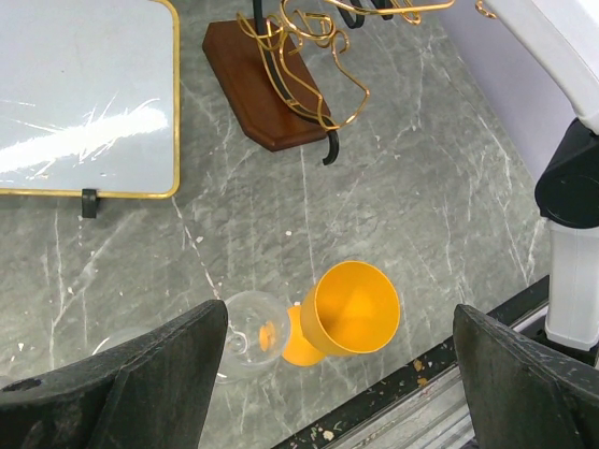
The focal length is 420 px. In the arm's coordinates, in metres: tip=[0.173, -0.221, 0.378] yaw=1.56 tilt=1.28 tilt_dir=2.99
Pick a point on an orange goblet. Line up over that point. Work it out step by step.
Orange goblet: at (350, 312)
Where the gripper would land: (215, 389)
Offset right in the picture ≈ 0.120 m
Offset up in the picture ≈ 0.078 m
Picture right, in the arm's axes = (cos(yaw), sin(yaw)) = (cos(1.56), sin(1.56)) = (0.011, 1.000)
Picture up, in the arm's axes = (-sin(yaw), cos(yaw)) = (-1.000, 0.011)
Move = offset right · picture right + offset up · picture up = 0.120 · (0.011, 1.000) + 0.078 · (-1.000, 0.011) = (-0.077, 0.121) m
Goal = tip + move = (0.173, -0.221) + (-0.077, 0.121) = (0.096, -0.100) m
Distance to move = √((-0.077)² + 0.121²) = 0.143 m
Lined up before moving (within 0.02 m)? 0.143 ≥ 0.02, so no
